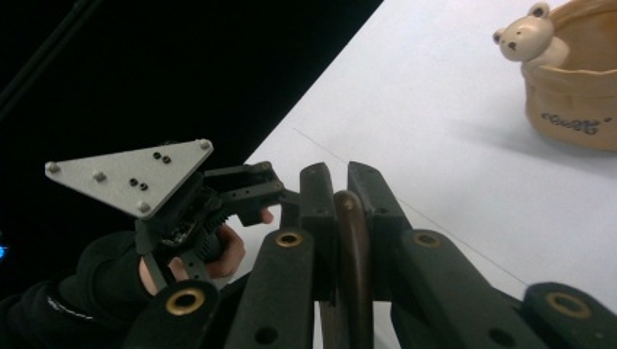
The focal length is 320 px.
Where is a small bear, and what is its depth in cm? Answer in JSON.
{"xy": [530, 45], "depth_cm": 18.5}
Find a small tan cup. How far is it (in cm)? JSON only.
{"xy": [571, 108], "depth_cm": 19.4}
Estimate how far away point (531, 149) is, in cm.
24.6
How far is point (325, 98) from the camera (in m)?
0.499
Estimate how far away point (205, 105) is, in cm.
107.0
